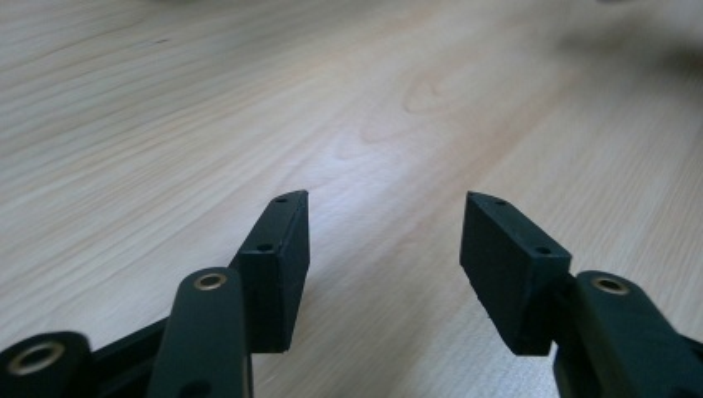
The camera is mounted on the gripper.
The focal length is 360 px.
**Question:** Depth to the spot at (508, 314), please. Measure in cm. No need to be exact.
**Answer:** About 8 cm.

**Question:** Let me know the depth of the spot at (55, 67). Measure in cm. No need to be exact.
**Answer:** 16 cm, roughly.

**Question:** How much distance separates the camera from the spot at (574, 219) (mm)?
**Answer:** It's 148 mm away.

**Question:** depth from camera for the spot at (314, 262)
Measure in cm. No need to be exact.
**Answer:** Around 12 cm.

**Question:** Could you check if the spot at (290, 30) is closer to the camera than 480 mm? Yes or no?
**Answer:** yes

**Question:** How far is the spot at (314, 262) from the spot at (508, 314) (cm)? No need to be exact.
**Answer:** My estimate is 7 cm.

